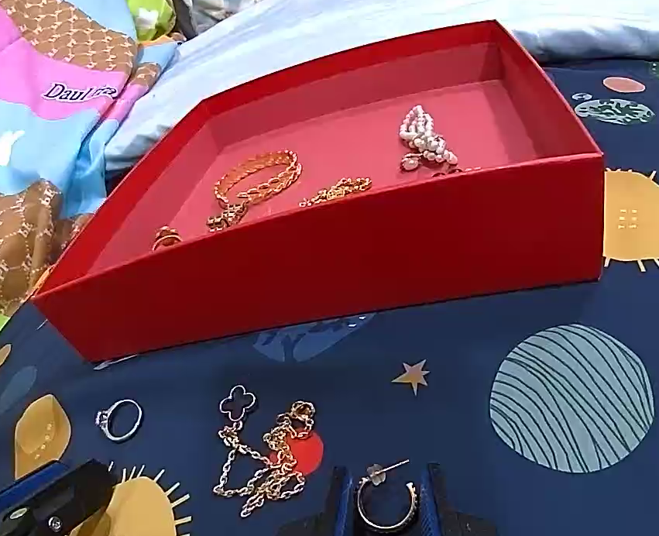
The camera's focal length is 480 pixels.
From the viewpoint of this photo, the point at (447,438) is 12.8 cm away.
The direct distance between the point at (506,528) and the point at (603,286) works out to 9.1 cm.
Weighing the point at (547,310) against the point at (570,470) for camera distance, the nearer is the point at (570,470).
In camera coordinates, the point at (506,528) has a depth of 10.2 cm.
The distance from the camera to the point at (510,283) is 15.6 cm.
